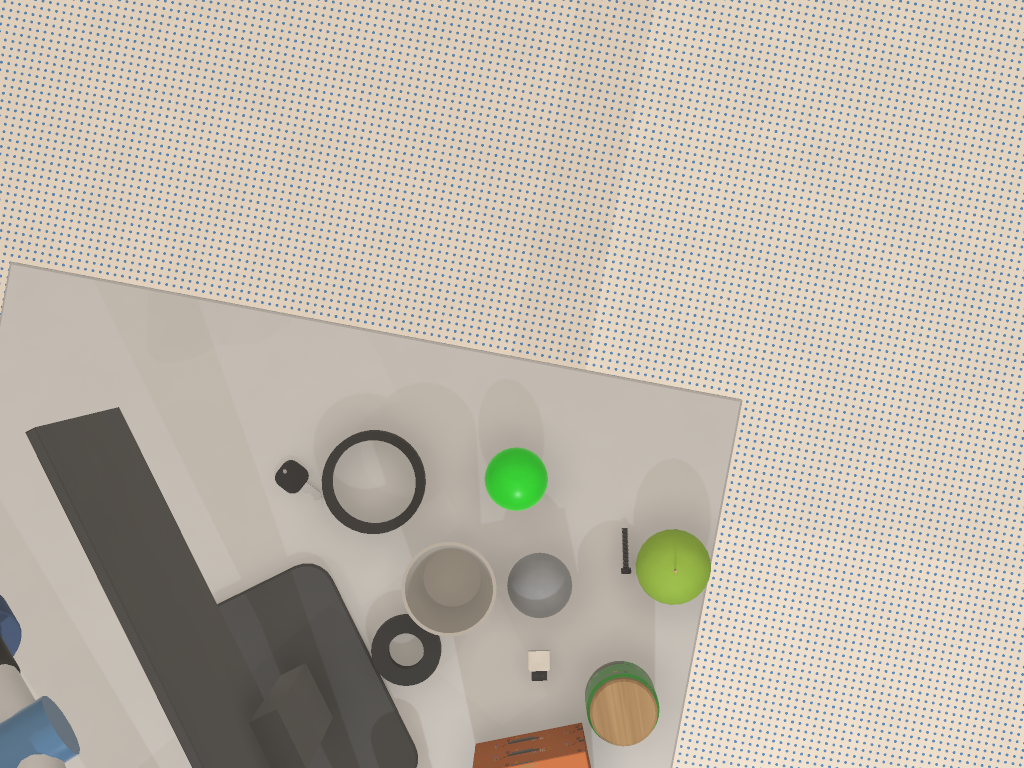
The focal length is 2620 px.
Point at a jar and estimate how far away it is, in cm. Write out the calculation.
Pixel: (621, 703)
Opposite edges: (587, 712), (656, 695)
Apparent size = √((656 - 587)² + (712 - 695)²) = 71 px
Physical size ≈ 6.1 cm
Depth = focal length × physical size / apparent size = 2620 × 6.1 / 71 = 225.1 cm
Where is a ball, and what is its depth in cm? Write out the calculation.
Pixel: (516, 479)
Opposite edges: (494, 456), (538, 501)
Apparent size = √((538 - 494)² + (501 - 456)²) = 63 px
Physical size ≈ 5.6 cm
Depth = focal length × physical size / apparent size = 2620 × 5.6 / 63 = 232.9 cm
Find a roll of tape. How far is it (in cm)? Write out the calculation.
Pixel: (346, 516)
Opposite edges: (322, 482), (425, 482)
Apparent size = 425 - 322 = 103 px
Physical size ≈ 9.2 cm
Depth = focal length × physical size / apparent size = 2620 × 9.2 / 103 = 234.0 cm
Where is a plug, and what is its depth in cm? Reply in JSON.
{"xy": [539, 664], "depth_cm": 236.1}
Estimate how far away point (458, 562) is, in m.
2.36
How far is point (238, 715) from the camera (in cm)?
207.2
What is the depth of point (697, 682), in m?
3.21
